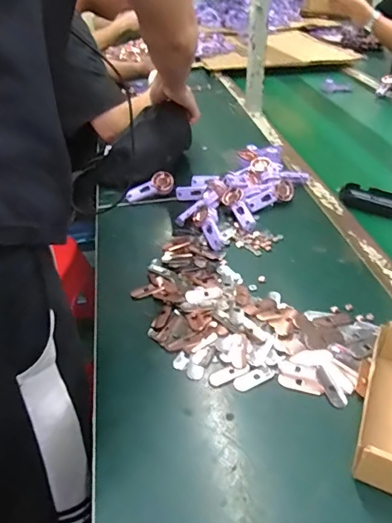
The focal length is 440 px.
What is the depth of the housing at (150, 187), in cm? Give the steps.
Endpoints: (124, 195), (174, 183)
Actual size ≈ 9.7 cm
Size in pixels = √((174 − 124)² + (195 − 183)²) = 51 px
Distance = focal length × actual size / size in pixels = 440 × 9.7 / 51 = 83.7 cm
